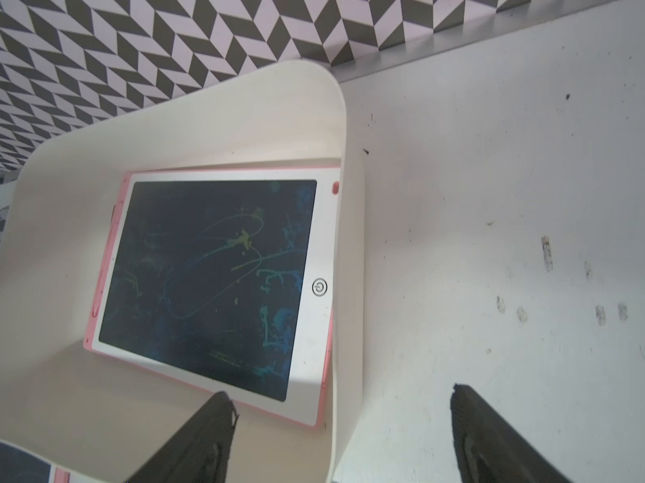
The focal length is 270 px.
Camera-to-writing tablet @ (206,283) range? Somewhere near 24.4 centimetres.
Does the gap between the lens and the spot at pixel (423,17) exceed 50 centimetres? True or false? false
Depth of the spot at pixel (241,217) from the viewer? It's about 24.6 centimetres away.
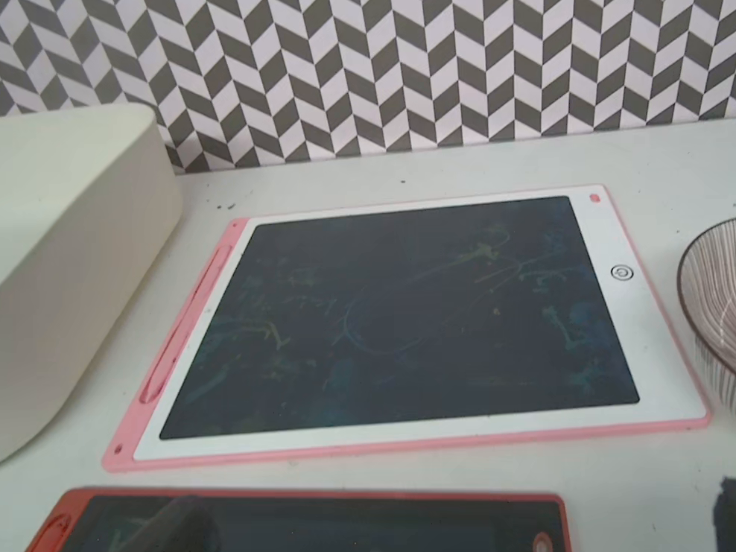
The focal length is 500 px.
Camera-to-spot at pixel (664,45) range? Somewhere near 39.8 centimetres.
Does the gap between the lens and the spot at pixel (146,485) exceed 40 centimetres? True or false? false
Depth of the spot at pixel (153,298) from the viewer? It's about 34.3 centimetres away.
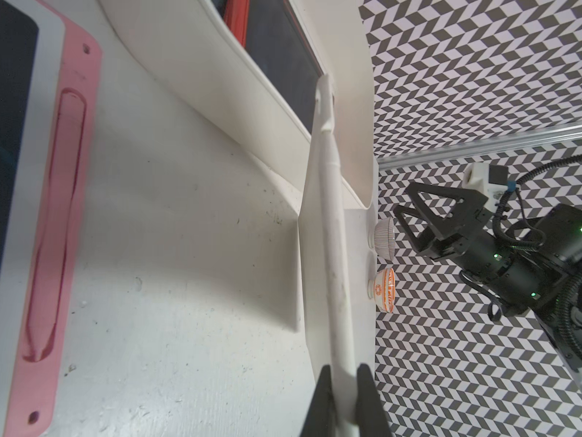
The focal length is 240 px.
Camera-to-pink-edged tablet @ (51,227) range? Somewhere near 11.1 centimetres.
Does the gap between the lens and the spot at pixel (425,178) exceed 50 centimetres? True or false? true
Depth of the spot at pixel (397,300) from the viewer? It's about 82.9 centimetres away.
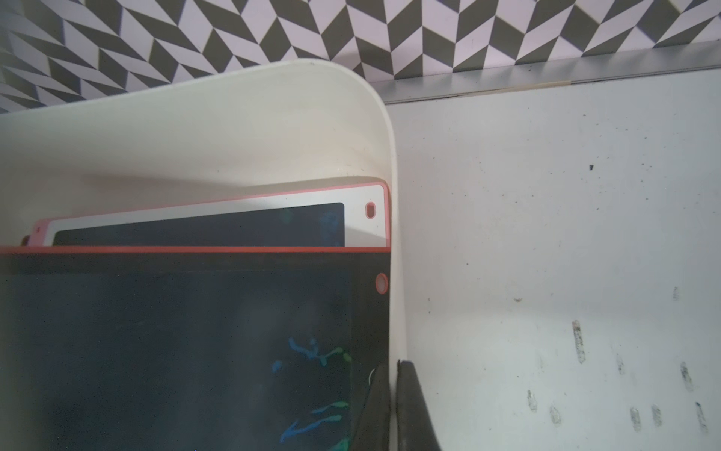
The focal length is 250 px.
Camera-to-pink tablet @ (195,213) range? Somewhere near 16.6 centimetres.
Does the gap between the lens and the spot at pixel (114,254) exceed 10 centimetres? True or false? true
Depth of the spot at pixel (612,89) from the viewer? It's about 19.1 centimetres away.
